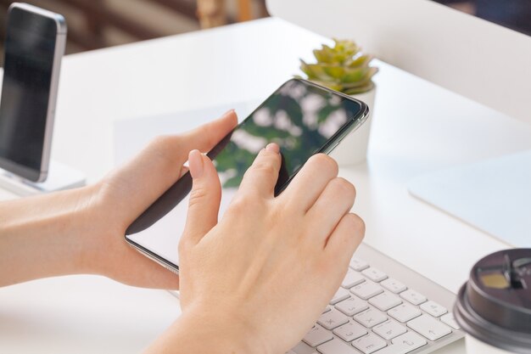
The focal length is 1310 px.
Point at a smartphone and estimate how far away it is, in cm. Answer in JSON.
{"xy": [239, 148], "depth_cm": 73.9}
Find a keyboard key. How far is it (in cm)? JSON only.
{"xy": [429, 327], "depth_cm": 65.6}
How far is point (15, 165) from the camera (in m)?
0.841
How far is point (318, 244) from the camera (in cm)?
63.2
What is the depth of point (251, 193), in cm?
64.8
